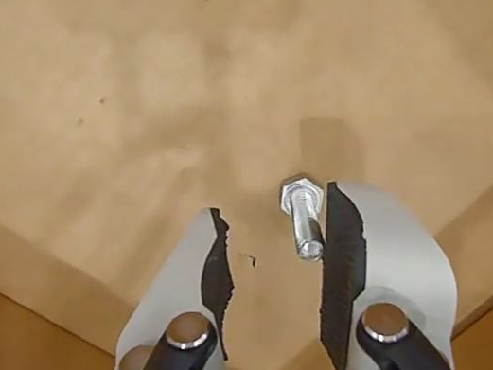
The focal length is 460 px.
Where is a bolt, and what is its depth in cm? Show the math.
Pixel: (304, 222)
Endpoints: (302, 176), (302, 259)
Apparent span = 259 - 176 = 83 px
Actual span ~ 2.7 cm
Distance = focal length * actual span / apparent span = 460 * 2.7 / 83 = 15.0 cm
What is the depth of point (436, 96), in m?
0.14
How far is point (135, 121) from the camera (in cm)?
14.1
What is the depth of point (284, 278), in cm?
17.1
